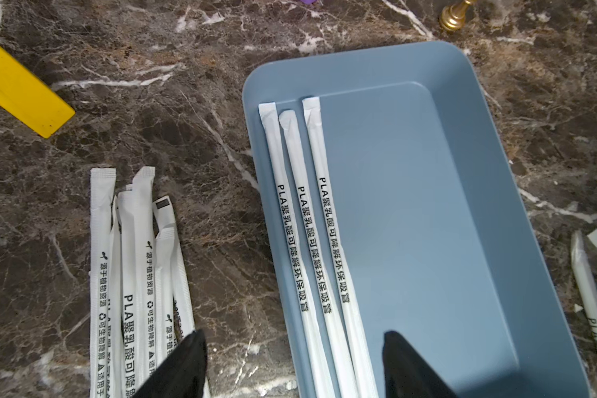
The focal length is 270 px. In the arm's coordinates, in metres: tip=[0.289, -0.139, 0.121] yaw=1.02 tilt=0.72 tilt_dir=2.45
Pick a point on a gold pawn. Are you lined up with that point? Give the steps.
Gold pawn: at (459, 8)
Where the gripper would land if lowered vertically: (269, 301)
Error right in the picture ~ 0.176 m
Error up in the picture ~ 0.247 m
Picture right, in the arm's axes = (cos(yaw), sin(yaw)) = (cos(1.02), sin(1.02)) = (0.523, 0.852)
Picture up, in the arm's axes = (-sin(yaw), cos(yaw)) = (-0.852, 0.523)
Move = error right * picture right + error up * picture up = 0.176 * (0.523, 0.852) + 0.247 * (-0.852, 0.523) = (-0.118, 0.279) m
Goal = tip + move = (0.289, -0.139) + (-0.118, 0.279) = (0.171, 0.140) m
Length of the move = sqrt((-0.118)**2 + 0.279**2) = 0.303 m
Lined up (within 0.02 m)? 0.303 >= 0.02, so no
